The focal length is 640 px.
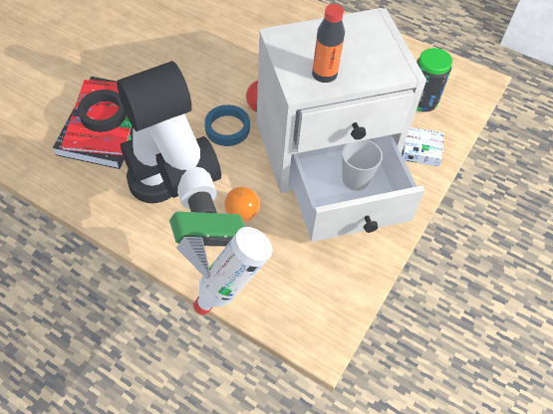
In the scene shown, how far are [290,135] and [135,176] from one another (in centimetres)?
31.1

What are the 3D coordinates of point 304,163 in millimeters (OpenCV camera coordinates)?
(58, -92, 1351)

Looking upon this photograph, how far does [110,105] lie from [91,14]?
14.33 inches

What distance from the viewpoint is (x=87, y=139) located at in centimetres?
133.9

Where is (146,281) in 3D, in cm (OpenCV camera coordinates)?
(-38.4, 22.1, 186.9)

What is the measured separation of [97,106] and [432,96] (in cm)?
74.1

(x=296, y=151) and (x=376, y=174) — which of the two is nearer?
(x=296, y=151)

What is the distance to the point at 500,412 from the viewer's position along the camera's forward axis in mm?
1720

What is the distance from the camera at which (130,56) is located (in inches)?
60.25

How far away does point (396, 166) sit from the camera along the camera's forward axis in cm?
128.3

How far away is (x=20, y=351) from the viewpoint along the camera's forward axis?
173.0cm

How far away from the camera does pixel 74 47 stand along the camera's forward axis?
1540mm

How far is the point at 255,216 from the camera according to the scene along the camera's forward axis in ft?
4.166

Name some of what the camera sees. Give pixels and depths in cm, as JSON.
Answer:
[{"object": "cup", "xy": [361, 159], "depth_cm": 132.3}, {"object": "bottle", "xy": [233, 269], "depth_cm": 94.6}]

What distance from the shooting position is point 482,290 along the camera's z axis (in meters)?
1.911

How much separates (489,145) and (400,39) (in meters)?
1.121
